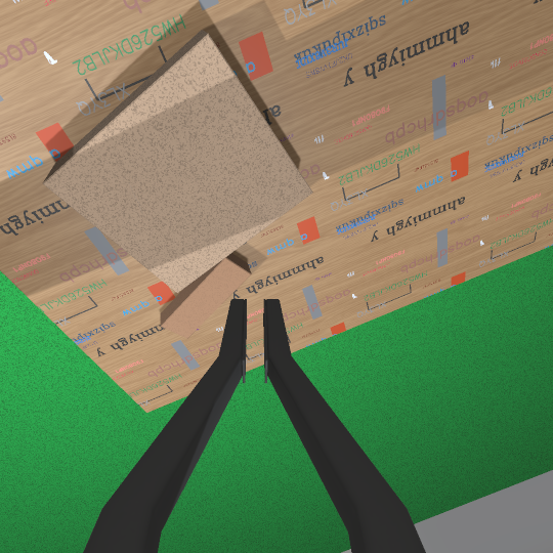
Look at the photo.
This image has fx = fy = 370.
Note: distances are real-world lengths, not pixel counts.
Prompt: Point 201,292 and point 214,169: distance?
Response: 0.136 m

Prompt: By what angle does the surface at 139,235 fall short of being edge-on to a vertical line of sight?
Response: 90 degrees

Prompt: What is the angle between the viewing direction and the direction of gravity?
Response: 39 degrees

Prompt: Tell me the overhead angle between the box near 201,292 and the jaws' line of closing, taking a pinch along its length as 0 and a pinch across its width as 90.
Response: 47 degrees

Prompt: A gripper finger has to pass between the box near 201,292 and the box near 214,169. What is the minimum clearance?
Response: 0.013 m

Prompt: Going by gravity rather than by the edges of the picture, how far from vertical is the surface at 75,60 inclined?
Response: 90 degrees

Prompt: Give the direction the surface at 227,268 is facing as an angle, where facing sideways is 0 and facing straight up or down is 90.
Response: 90 degrees

